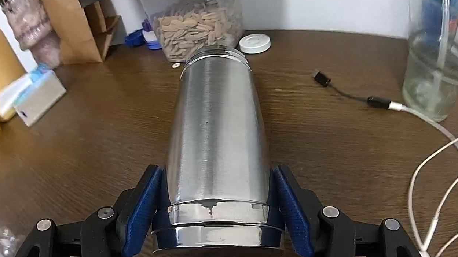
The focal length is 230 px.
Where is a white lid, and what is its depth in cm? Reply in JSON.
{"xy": [255, 43], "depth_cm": 27.6}
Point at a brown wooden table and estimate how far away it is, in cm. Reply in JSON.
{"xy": [313, 146], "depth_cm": 15.7}
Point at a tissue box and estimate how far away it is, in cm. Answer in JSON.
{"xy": [34, 95], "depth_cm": 29.0}
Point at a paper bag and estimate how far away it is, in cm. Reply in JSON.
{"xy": [63, 0], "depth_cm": 32.9}
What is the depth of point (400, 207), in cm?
10.0
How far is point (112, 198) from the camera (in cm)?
16.3
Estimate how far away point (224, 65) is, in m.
0.142
